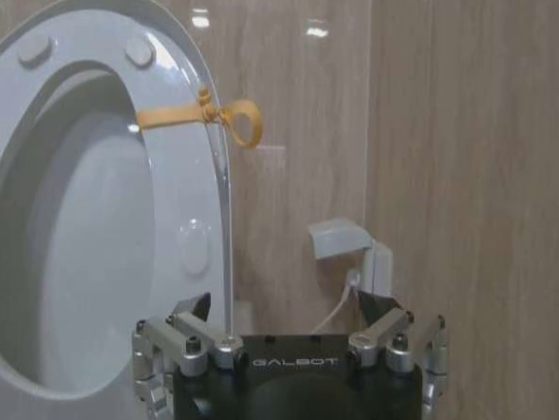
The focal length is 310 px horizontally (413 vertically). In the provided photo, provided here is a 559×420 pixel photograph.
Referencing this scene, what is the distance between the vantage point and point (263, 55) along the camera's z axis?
0.713 meters

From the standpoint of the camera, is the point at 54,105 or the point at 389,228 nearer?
the point at 54,105

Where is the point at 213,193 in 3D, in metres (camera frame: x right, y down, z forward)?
(-0.076, -0.015, 0.348)

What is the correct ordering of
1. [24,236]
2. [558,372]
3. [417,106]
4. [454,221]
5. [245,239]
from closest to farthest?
[558,372], [24,236], [454,221], [417,106], [245,239]

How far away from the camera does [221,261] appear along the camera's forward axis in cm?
33.3

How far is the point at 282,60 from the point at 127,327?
0.535m

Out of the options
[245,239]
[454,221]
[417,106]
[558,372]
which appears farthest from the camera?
[245,239]

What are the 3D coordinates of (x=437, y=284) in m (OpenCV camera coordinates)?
(0.258, 0.091, 0.499)

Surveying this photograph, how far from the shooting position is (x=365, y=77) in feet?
2.375

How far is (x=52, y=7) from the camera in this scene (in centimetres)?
43.8

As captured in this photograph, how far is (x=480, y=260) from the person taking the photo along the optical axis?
41.3 centimetres

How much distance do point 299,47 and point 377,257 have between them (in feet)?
1.324

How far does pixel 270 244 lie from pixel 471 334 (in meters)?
0.411

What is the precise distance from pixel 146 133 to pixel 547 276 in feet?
1.503

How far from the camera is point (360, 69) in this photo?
723 mm

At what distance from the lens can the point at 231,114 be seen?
0.382 meters

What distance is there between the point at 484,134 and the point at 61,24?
0.582 meters

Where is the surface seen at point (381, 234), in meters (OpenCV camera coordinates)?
(0.229, 0.040, 0.686)

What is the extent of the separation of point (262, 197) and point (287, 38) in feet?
0.939

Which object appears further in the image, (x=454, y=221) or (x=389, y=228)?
(x=389, y=228)

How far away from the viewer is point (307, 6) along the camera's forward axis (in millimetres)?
720

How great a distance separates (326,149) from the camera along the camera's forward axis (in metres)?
0.717

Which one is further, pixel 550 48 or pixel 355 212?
pixel 355 212
